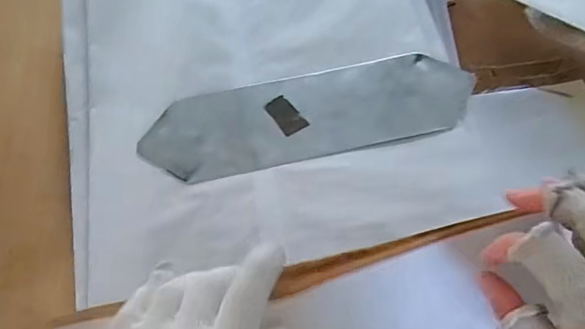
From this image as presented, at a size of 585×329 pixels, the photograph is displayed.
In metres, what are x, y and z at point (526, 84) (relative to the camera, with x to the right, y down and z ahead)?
(0.253, -0.087, 0.521)

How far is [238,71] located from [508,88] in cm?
29.1

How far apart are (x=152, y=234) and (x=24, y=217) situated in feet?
0.466

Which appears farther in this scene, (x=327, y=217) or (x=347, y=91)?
(x=347, y=91)

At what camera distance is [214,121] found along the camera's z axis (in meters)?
0.476

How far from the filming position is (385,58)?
20.13 inches

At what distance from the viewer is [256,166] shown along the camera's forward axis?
45.4 cm

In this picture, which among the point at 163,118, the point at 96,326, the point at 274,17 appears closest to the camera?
the point at 96,326

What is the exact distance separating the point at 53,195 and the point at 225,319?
310 millimetres

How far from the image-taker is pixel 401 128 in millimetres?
459

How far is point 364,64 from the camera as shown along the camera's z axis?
1.667 ft

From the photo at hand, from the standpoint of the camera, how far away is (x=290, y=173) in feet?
1.460

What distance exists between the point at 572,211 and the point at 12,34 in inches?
25.82

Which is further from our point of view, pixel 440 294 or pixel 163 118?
pixel 163 118

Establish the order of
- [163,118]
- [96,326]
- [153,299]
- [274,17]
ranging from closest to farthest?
[153,299], [96,326], [163,118], [274,17]

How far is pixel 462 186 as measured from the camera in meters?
0.410

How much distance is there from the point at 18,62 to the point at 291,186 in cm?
38.5

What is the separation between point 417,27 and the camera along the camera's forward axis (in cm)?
52.0

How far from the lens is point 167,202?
1.432ft

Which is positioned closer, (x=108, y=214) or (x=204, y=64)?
(x=108, y=214)

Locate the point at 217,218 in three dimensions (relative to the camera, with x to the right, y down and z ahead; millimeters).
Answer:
(-66, 48, 427)

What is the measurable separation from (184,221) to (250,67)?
0.182 metres

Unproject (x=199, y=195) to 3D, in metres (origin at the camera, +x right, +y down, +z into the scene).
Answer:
(-0.085, 0.029, 0.440)
